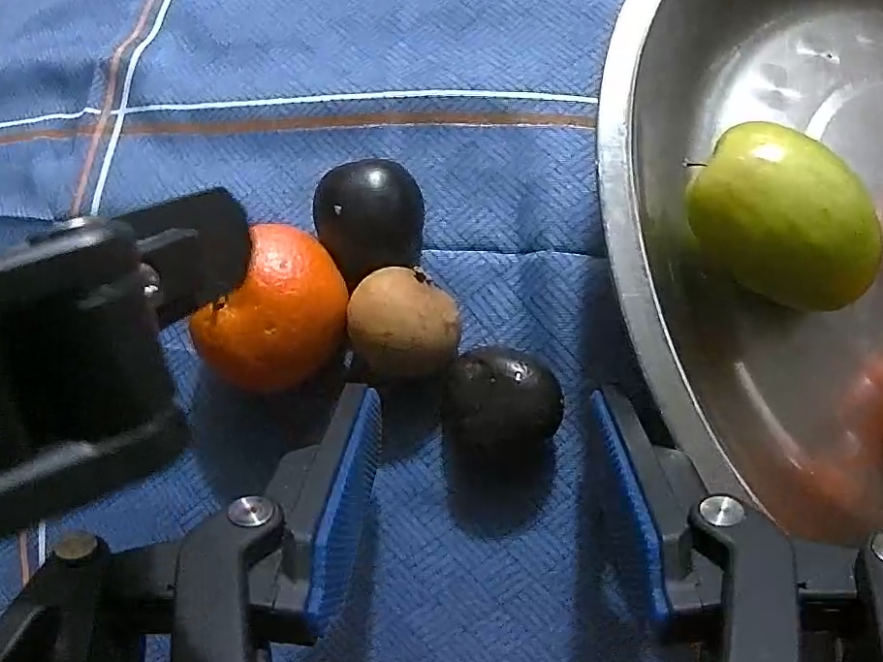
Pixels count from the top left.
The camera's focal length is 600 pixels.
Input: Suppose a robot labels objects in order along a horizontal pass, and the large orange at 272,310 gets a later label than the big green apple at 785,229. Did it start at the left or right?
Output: Right.
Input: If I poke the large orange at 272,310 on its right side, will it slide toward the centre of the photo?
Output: No.
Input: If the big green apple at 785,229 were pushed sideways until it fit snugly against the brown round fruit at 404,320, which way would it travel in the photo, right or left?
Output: Left.
